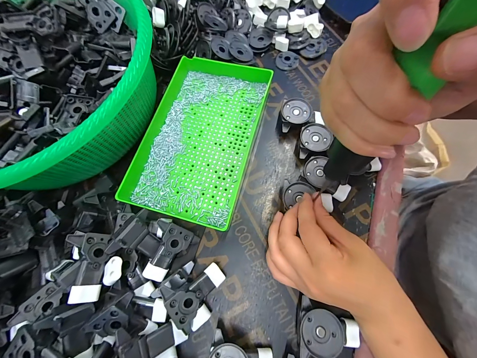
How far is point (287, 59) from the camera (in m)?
0.350
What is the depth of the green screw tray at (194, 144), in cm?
29.6
